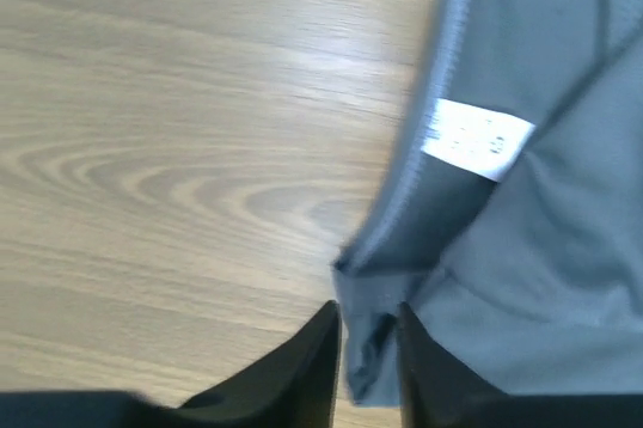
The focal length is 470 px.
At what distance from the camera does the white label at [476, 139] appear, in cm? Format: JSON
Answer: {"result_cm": 17.1}
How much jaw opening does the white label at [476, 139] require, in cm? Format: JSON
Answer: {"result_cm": 2.2}
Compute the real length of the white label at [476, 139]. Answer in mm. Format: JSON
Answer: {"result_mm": 34}
